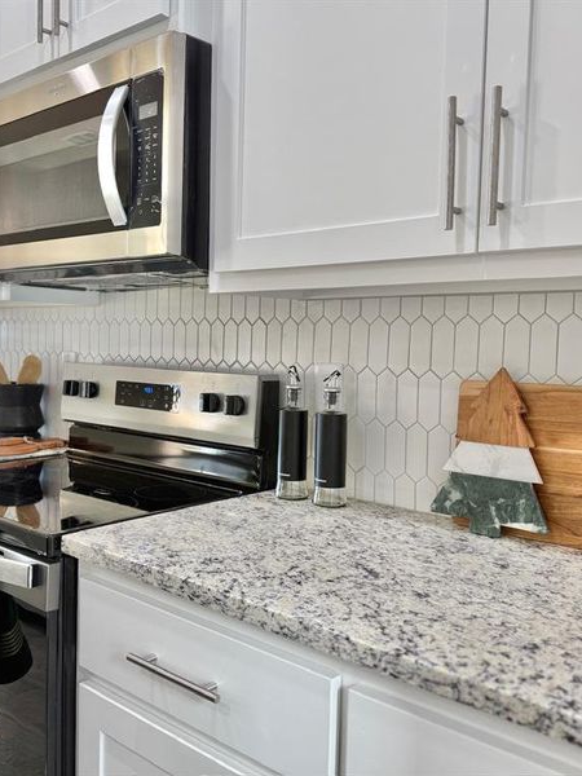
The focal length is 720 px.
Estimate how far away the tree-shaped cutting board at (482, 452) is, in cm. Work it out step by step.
Edge pixels: (500, 368), (499, 536)
Physical span ≈ 30.0 cm
Apparent span = √((500 - 499)² + (536 - 368)²) = 168 px
Distance from the camera = focal length · physical span / apparent span = 720 · 30.0 / 168 = 128.6 cm
